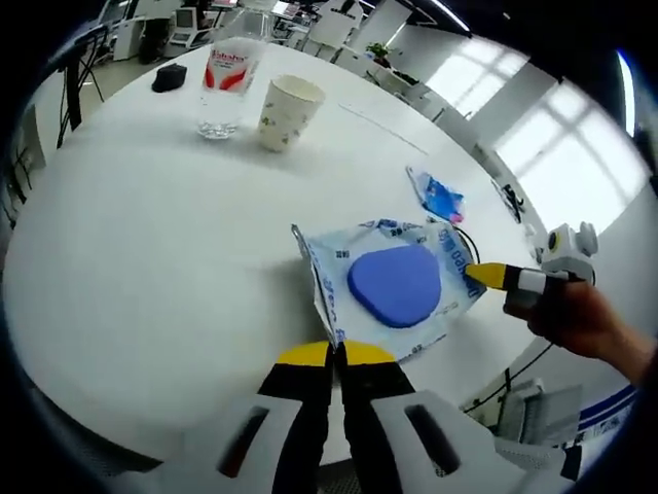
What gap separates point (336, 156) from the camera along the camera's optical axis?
295mm

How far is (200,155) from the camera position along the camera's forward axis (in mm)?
183

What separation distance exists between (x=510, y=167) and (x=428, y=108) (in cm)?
161.2

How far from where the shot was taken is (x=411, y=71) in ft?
12.057

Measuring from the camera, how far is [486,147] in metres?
2.286

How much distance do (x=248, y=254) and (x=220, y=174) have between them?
0.302 ft

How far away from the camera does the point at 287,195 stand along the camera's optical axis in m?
0.213

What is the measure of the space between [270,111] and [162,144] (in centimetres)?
13.0

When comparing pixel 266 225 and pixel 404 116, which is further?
pixel 404 116

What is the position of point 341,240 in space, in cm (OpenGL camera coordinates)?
(0.4, 0.5, -18.2)

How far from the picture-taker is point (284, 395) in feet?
0.204

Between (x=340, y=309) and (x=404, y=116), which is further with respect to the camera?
(x=404, y=116)

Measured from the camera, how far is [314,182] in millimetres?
242

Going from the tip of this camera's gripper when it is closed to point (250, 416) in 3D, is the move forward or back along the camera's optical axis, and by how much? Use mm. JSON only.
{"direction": "back", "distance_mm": 76}

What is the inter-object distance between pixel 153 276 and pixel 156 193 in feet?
0.257

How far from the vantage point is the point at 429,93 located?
2.611 metres

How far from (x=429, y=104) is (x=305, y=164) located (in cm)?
356.9

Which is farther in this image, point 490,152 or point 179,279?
point 490,152

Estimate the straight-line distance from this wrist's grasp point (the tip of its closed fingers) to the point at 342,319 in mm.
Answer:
25

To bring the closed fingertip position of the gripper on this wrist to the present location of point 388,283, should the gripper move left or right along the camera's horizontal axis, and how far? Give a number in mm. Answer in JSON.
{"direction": "right", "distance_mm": 45}

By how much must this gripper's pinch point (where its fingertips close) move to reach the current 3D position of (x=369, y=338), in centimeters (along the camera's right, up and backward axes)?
(2.7, -1.7, -2.4)

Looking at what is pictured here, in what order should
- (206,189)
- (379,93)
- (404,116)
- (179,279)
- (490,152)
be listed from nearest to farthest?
(179,279), (206,189), (404,116), (379,93), (490,152)

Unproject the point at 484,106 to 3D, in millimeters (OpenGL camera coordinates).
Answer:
(2304, 2162, -2252)

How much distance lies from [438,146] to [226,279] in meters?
0.840

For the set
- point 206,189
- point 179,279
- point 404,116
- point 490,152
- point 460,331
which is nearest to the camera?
point 179,279

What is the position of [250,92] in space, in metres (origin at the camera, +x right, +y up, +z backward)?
(-0.152, 0.271, -0.290)

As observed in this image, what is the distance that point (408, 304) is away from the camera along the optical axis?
17.2 centimetres
